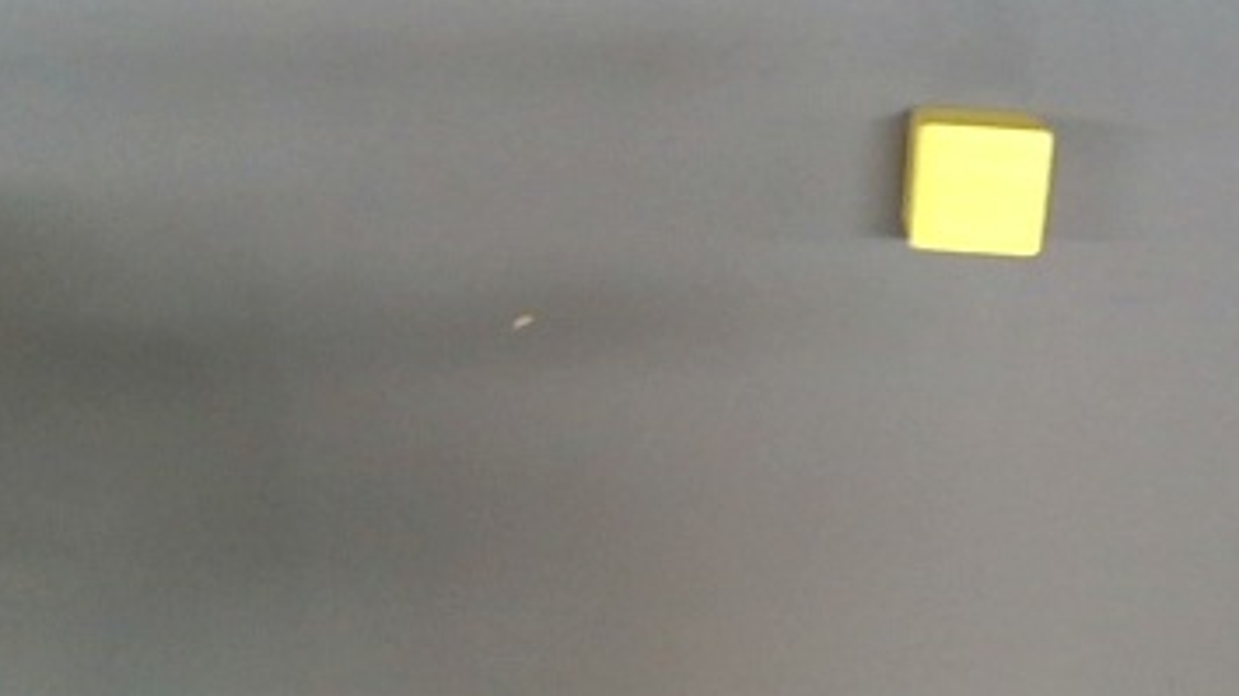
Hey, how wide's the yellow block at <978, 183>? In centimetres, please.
5 cm or so.
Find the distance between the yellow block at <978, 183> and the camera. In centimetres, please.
Roughly 52 cm.
